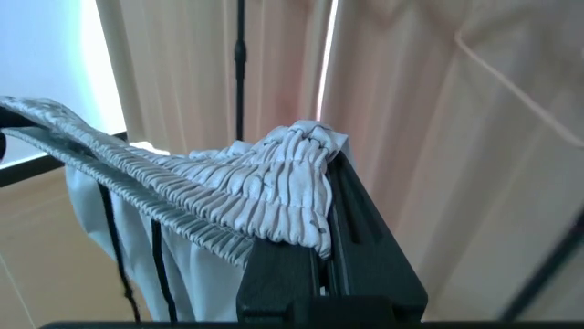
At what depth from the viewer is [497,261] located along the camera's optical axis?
2.326ft

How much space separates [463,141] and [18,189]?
1966mm

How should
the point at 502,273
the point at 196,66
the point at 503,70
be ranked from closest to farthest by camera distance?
1. the point at 503,70
2. the point at 502,273
3. the point at 196,66

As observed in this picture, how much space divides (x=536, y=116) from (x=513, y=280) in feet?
1.287

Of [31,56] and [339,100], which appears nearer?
[339,100]

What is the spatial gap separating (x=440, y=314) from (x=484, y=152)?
1.891 feet

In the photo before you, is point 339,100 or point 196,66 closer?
point 339,100

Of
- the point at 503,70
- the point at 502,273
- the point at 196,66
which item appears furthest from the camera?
the point at 196,66

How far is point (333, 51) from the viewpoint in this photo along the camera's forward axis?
727 millimetres

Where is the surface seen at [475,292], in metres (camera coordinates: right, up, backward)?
(0.489, -0.342, -0.777)

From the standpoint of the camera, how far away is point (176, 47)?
3.658ft

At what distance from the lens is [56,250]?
1318mm

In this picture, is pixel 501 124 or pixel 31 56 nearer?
pixel 501 124

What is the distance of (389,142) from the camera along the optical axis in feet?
2.457

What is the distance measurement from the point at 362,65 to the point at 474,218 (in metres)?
0.461

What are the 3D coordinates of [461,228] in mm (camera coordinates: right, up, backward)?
(426, -161, -737)

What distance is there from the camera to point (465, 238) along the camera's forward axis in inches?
29.87

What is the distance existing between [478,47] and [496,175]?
277 millimetres

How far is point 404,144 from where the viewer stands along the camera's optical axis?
0.742m

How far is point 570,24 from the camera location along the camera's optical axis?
0.469 m

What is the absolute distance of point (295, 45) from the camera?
0.837 metres

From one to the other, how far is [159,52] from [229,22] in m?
0.457

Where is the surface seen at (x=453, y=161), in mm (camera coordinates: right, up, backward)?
(359, 5, -651)
